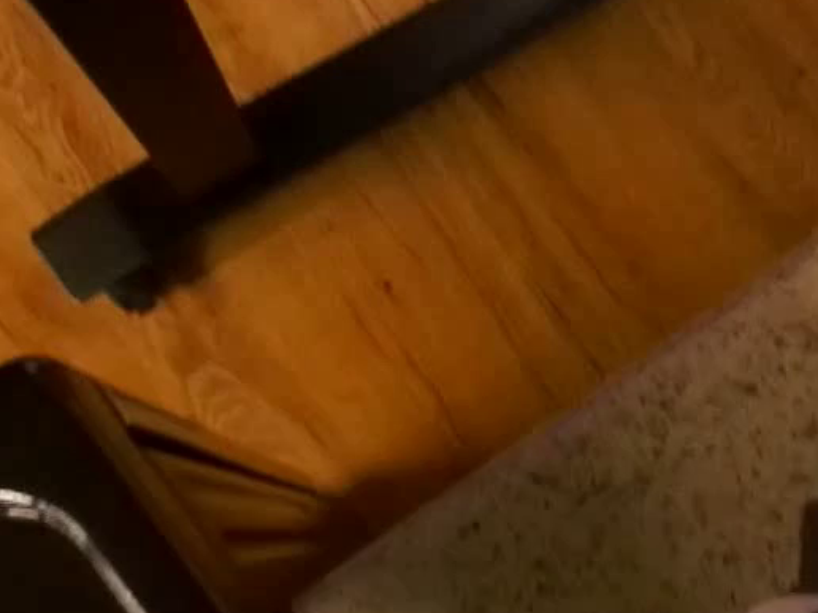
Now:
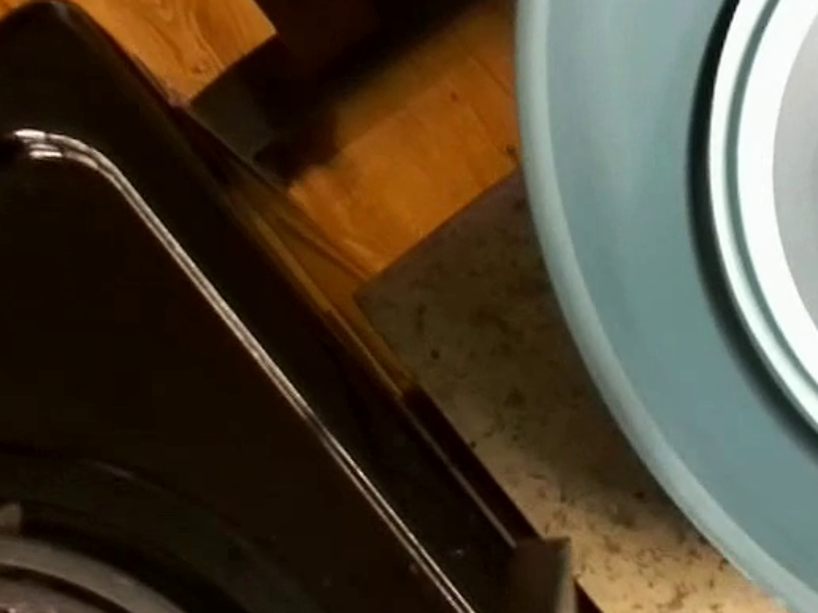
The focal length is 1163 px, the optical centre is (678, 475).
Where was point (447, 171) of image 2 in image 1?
[320, 300]
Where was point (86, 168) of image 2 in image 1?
[51, 529]
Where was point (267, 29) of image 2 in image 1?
[136, 148]
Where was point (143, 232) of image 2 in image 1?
[106, 593]
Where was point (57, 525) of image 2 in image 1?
out of view
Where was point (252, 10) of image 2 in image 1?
[125, 123]
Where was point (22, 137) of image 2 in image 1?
out of view
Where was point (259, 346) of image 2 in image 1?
out of view
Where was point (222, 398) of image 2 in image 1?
out of view
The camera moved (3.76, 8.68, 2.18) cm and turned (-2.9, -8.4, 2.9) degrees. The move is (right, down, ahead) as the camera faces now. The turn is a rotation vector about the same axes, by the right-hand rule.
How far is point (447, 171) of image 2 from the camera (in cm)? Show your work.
Match in image 1: (320, 300)
Lens distortion: small
Corrected for the turn = (320, 300) rotated by (2.9, 8.4, -2.9) degrees = (488, 260)
Shift in y = 260 - 171 = 89 px
Pixels from centre = 260 - 475 = -215 px
Depth = (focal length × move down - pixels from centre × move ahead) / shift = (1163 × 8.68 - (-215) × 2.18) / 89 = (10094.84 - (-468.7)) / 89 = 10563.54 / 89 = 118.7 cm
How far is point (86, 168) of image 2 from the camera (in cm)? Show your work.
Match in image 1: (51, 529)
Lens distortion: small
Corrected for the turn = (51, 529) rotated by (2.9, 8.4, -2.9) degrees = (259, 494)
Shift in y = 494 - 168 = 326 px
Pixels from centre = 494 - 475 = 19 px
Depth = (focal length × move down - pixels from centre × move ahead) / shift = (1163 × 8.68 - 19 × 2.18) / 326 = (10094.84 - 41.42) / 326 = 10053.42 / 326 = 30.8 cm
